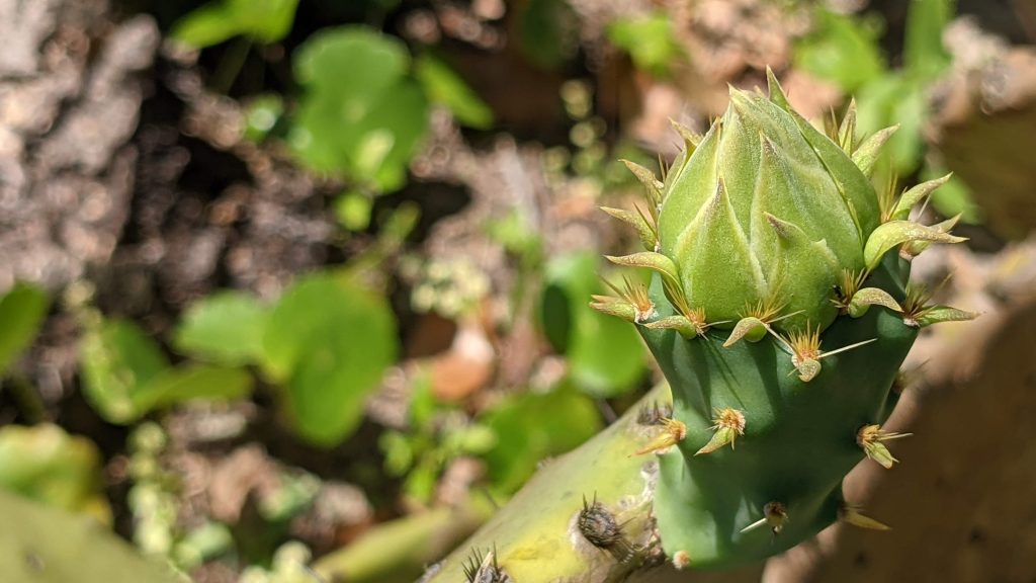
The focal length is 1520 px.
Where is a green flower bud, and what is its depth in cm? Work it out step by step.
Position in the image: (766, 215)
Opposite edges: (762, 304), (772, 90)
Span in pixels = sqrt((772 - 762)^2 + (304 - 90)^2) = 214 px
Real span: about 2.8 cm
Distance = focal length * real span / span in pixels = 1520 * 2.8 / 214 = 19.9 cm
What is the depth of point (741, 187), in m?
0.20
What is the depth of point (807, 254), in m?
0.20
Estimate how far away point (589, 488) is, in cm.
25.9
